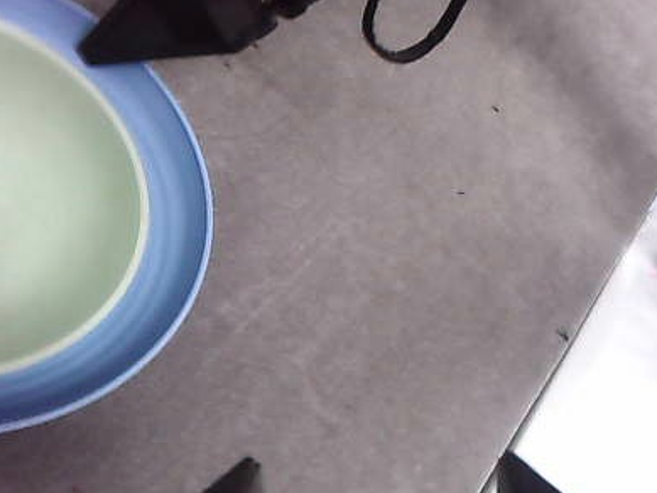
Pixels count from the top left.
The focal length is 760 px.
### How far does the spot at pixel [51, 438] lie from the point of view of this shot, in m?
0.320m.

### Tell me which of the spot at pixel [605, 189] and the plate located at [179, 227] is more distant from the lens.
The spot at pixel [605, 189].

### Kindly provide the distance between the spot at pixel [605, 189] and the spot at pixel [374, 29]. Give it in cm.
19.2cm.

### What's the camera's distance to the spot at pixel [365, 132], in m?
0.461m.

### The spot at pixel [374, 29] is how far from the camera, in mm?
498mm.

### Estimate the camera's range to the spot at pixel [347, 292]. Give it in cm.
40.5cm.

